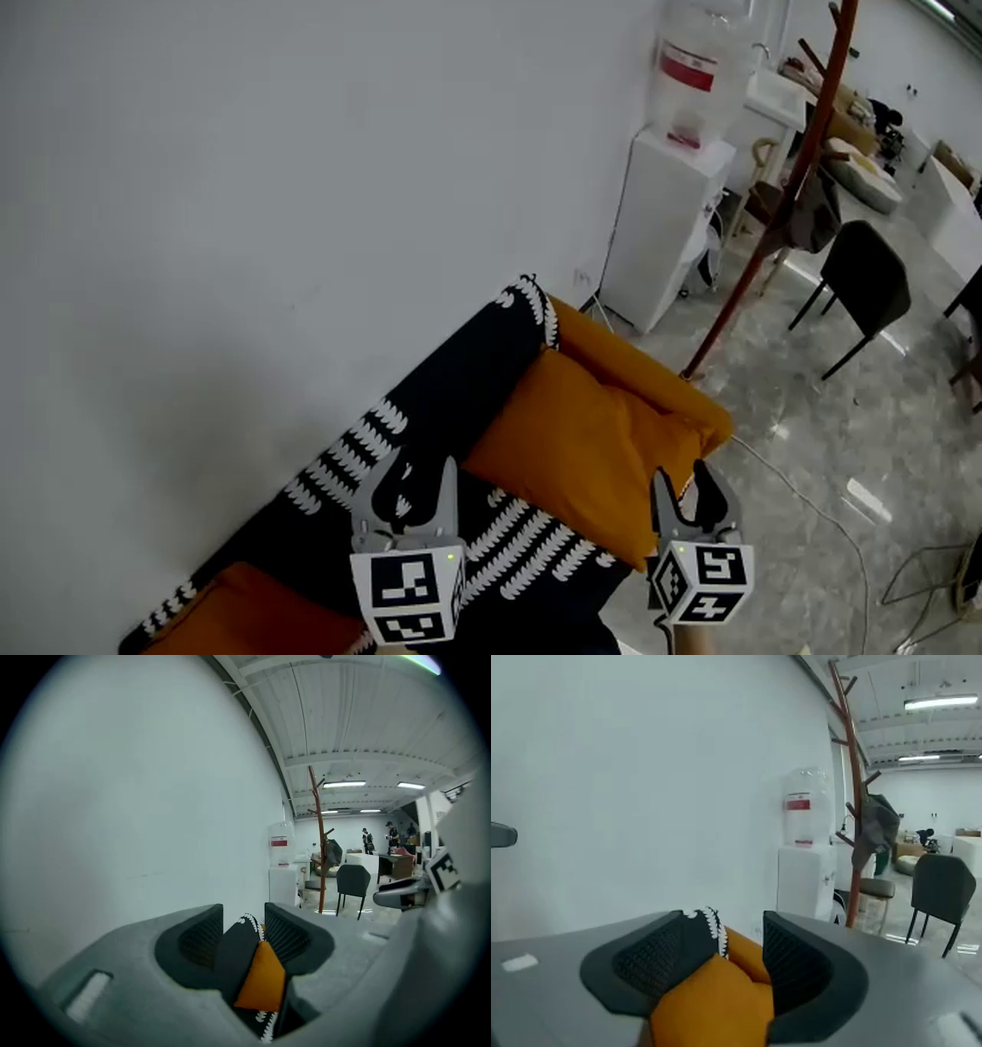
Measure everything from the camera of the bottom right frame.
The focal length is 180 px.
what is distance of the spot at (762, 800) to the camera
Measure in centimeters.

96.2 cm

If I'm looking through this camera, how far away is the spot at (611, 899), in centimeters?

49.9 cm

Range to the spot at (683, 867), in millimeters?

674 mm

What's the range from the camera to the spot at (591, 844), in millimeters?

440 mm

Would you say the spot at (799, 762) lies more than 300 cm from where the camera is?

no

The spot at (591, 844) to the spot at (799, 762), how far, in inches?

56.2 in

